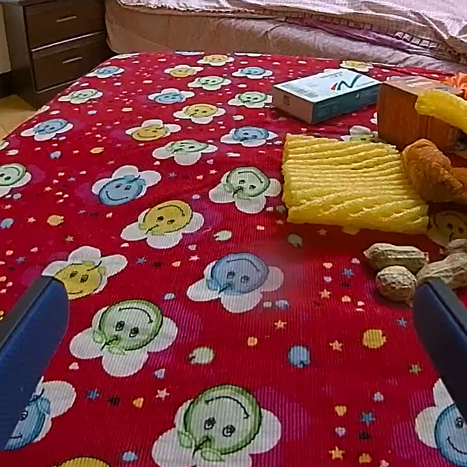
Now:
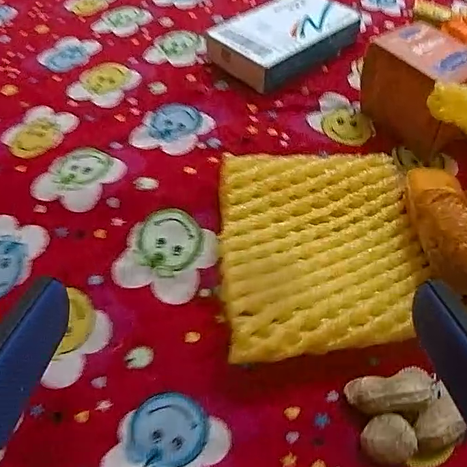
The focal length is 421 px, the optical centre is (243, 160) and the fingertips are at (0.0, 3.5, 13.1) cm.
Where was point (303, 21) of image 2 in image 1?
[340, 83]
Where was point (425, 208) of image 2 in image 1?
[412, 153]
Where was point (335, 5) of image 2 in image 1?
[363, 76]
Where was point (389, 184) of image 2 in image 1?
[393, 157]
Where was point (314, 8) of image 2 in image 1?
[348, 77]
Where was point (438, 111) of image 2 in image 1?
[421, 108]
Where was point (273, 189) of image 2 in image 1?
[316, 151]
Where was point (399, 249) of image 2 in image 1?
[400, 188]
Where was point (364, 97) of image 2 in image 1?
[380, 127]
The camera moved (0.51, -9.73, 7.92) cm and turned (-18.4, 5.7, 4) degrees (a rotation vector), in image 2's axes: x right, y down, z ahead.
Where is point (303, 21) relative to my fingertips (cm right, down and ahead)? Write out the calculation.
In image 1: (340, 83)
Lens distortion: small
With the camera's turn undone = (340, 83) rotated by (18.4, -5.7, -4) degrees = (294, -74)
Shift in y = -74 - 21 = -95 px
Pixels from centre = -74 - 160 = -234 px
Depth = (focal length * move down - pixels from centre * move ahead) / shift = (421 * (-9.73) - (-234) * 7.92) / (-95) = (-4096.33 - (-1853.28)) / (-95) = -2243.05 / (-95) = 23.6 cm
Right of the camera ≈ 3.5 cm
Down from the camera ≈ -8.2 cm
Offset = (right, down, depth) - fingertips = (3.5, -8.2, 23.6) - (0.0, 3.5, 13.1) = (3.5, -11.7, 10.5) cm
Would closing now pinch that exact spot? no
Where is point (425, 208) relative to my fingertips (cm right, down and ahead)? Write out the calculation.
In image 1: (412, 153)
Lens distortion: noticeable, but triangulation still works here
With the camera's turn undone = (412, 153) rotated by (18.4, -5.7, -4) degrees = (368, 4)
Shift in y = 4 - 208 = -204 px
Pixels from centre = 4 - 160 = -156 px
Depth = (focal length * move down - pixels from centre * move ahead) / shift = (421 * (-9.73) - (-156) * 7.92) / (-204) = (-4096.33 - (-1235.52)) / (-204) = -2860.81 / (-204) = 14.0 cm
Right of the camera ≈ 6.5 cm
Down from the camera ≈ 1.7 cm
Offset = (right, down, depth) - fingertips = (6.5, 1.7, 14.0) - (0.0, 3.5, 13.1) = (6.5, -1.8, 0.9) cm
Would closing now pinch that exact spot? no
